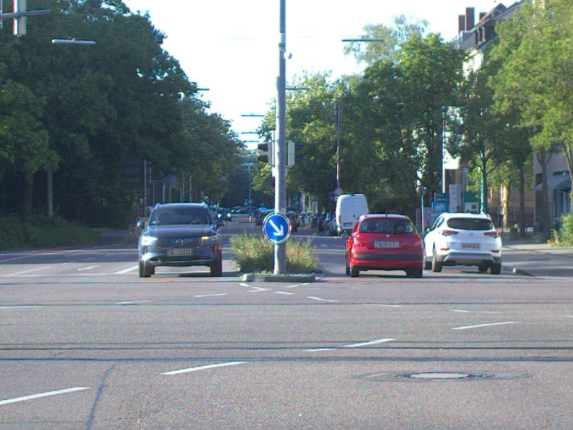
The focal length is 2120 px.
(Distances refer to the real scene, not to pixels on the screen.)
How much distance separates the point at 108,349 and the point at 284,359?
204 centimetres

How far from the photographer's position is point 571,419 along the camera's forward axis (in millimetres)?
13471

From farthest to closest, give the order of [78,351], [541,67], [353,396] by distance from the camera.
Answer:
[541,67] → [78,351] → [353,396]

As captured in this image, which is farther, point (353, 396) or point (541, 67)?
point (541, 67)

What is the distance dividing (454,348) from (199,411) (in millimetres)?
6789

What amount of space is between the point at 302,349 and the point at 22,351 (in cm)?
267

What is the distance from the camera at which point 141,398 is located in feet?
50.0

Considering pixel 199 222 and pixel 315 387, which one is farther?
pixel 199 222

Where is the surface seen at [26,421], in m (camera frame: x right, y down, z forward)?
(-1.68, 1.32, 13.71)

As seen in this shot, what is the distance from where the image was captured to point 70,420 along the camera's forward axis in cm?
1369

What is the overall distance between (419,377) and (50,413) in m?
3.94

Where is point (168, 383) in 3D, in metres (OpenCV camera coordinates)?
(-0.92, 1.31, 16.49)

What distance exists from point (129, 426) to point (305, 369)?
4.76 meters

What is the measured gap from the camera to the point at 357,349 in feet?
66.8

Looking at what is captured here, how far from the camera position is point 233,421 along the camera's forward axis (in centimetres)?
1352

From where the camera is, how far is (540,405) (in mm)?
14431

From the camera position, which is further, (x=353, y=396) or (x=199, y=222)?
(x=199, y=222)

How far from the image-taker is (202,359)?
19.2 m

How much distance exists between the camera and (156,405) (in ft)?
48.2

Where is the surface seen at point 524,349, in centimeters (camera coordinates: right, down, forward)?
(228, 128, 2025)

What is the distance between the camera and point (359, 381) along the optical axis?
54.5 ft

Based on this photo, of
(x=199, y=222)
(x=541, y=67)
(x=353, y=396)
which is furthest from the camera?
(x=541, y=67)

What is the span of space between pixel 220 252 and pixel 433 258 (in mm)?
5074
